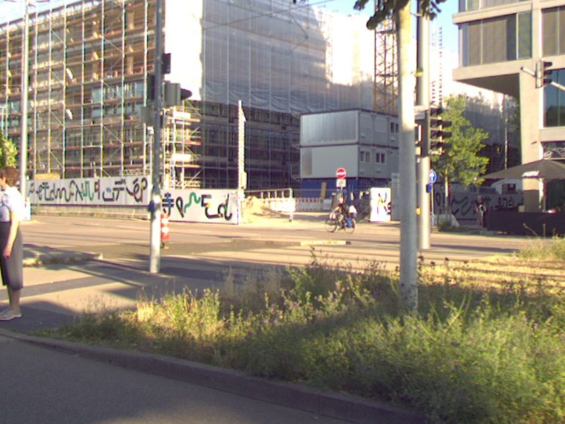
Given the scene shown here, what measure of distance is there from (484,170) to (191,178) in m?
45.7

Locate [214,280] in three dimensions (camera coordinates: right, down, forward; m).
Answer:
(-1.02, 0.99, 11.00)

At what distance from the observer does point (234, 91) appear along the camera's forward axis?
227ft

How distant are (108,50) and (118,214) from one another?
946 inches

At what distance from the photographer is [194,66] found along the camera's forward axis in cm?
6505

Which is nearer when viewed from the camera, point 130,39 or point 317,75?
point 130,39

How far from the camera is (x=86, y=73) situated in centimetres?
7765

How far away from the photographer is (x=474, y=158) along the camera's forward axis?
39444 millimetres

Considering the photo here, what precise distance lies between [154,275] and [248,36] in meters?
61.4

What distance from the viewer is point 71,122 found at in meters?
72.8

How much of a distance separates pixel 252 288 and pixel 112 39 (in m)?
62.7

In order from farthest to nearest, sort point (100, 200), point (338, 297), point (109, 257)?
point (100, 200)
point (109, 257)
point (338, 297)

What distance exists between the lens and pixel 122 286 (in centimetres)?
1054

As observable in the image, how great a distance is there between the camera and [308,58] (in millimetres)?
78024

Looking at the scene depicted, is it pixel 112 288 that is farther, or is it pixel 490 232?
pixel 490 232

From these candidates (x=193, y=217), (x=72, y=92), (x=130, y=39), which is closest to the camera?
(x=193, y=217)

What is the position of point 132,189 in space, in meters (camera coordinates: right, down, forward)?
(-10.67, -1.58, 51.74)

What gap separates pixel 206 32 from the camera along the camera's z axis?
217 feet

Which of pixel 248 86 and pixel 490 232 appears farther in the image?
pixel 248 86

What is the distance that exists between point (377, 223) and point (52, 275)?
3656cm

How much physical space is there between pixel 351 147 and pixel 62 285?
52.6 m

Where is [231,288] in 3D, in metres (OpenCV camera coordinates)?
(-0.64, 0.91, 9.16)

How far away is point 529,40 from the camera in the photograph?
3970 centimetres
